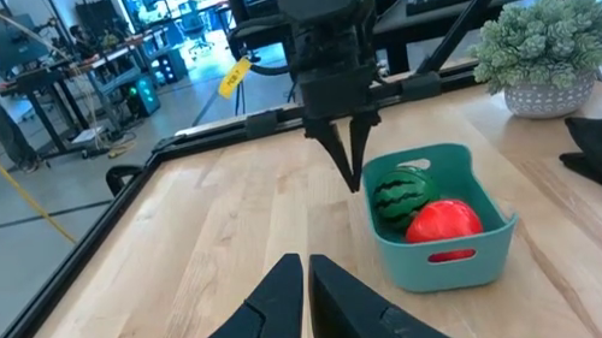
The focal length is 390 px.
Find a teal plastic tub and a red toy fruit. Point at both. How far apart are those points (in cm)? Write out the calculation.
Teal plastic tub: at (417, 274), depth ≈ 29.8 cm
Red toy fruit: at (446, 220), depth ≈ 30.2 cm
Offset across the image ≈ 4.8 cm
Depth offset = 30.2 - 29.8 = 0.4 cm
Total distance = √(offset across the image² + depth offset²) = √(4.8² + 0.4²) = 4.8 cm
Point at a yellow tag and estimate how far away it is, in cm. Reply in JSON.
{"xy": [232, 78], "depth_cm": 39.7}
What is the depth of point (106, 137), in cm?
431.1
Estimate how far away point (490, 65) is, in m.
0.478
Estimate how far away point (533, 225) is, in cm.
34.0
